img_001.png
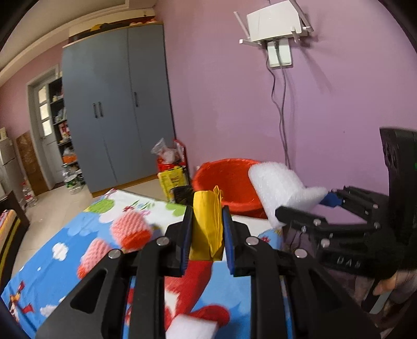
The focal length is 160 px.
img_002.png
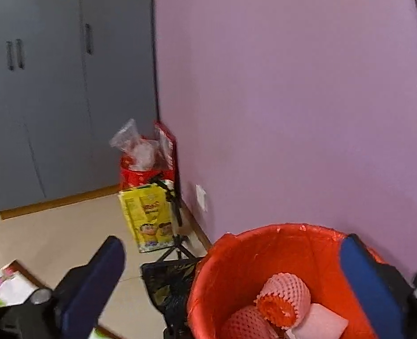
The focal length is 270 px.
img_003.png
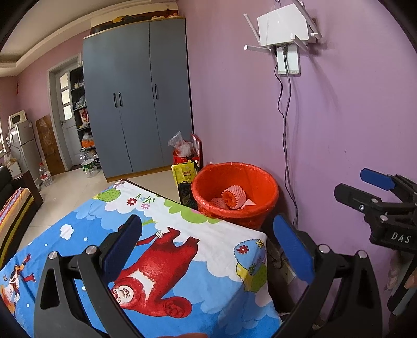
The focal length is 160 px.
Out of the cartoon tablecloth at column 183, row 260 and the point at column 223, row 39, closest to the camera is the cartoon tablecloth at column 183, row 260.
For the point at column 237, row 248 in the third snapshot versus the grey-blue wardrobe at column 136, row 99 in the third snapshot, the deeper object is the grey-blue wardrobe at column 136, row 99 in the third snapshot.
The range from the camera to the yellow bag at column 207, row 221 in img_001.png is 10.4 centimetres.
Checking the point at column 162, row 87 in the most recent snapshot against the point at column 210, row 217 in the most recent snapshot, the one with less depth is the point at column 210, row 217 in the most recent snapshot.
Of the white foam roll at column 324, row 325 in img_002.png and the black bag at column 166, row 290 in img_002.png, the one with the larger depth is the black bag.
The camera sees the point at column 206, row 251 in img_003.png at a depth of 31.2 centimetres.
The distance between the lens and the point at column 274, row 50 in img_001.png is 34.1 centimetres.
